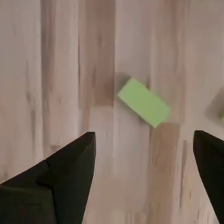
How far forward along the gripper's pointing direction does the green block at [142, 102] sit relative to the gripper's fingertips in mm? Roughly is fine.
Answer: The along-axis distance from the fingertips to the green block at [142, 102] works out to 148 millimeters.
